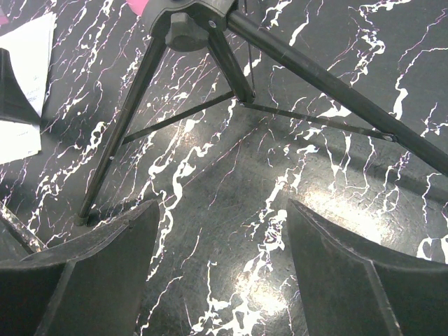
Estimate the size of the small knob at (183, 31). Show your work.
Actual span ≈ 2.4 cm
Edges: (169, 28), (207, 38)
Apparent span = sqrt((207 - 169)^2 + (38 - 28)^2) = 39 px
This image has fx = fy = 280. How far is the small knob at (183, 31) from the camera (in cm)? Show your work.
Depth = focal length * actual span / apparent span = 280 * 2.4 / 39 = 17.2 cm
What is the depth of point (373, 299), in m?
0.06
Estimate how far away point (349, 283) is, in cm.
7.4
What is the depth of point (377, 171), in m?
0.28
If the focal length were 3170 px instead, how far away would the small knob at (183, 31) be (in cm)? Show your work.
Depth = focal length * actual span / apparent span = 3170 * 2.4 / 39 = 195.1 cm
